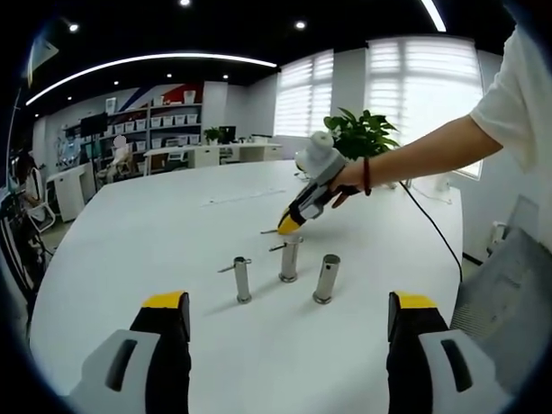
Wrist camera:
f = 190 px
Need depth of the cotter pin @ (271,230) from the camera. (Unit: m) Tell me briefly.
Depth: 0.39 m.

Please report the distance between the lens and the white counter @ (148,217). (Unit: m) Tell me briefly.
0.41 m or so.

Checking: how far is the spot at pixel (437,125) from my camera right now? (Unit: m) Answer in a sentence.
The depth is 1.50 m.

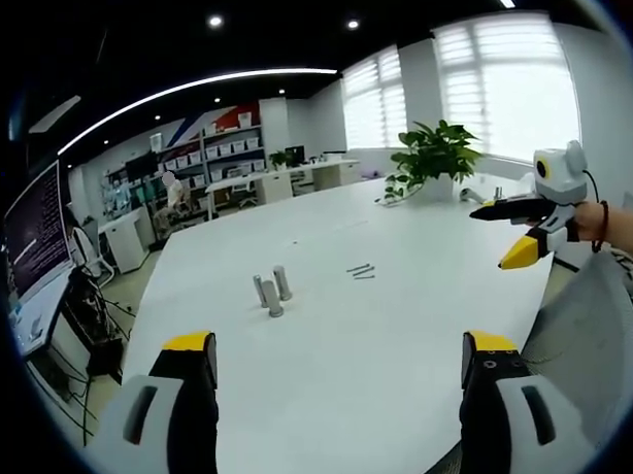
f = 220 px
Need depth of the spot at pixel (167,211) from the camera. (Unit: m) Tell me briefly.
Depth: 3.44 m.

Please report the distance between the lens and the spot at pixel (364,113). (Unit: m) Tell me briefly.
3.53 m or so.

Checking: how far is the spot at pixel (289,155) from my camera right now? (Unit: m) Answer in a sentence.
The depth is 3.42 m.

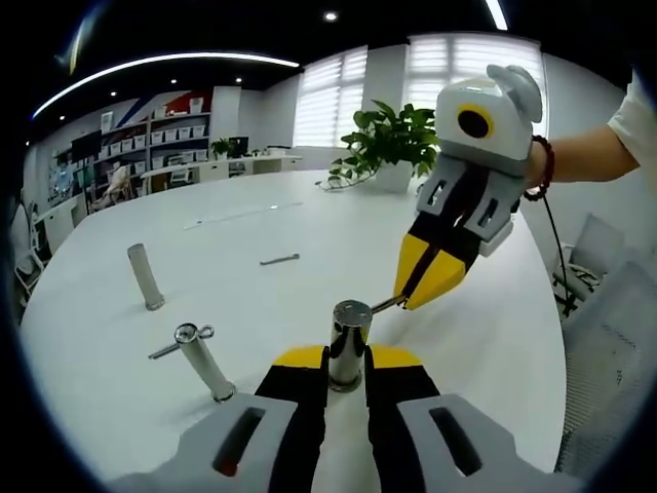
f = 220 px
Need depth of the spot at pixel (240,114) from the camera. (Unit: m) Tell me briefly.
Depth: 4.06 m.

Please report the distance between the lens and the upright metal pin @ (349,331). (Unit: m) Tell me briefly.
0.10 m or so.

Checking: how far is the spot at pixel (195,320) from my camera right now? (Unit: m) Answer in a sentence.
The depth is 0.15 m.

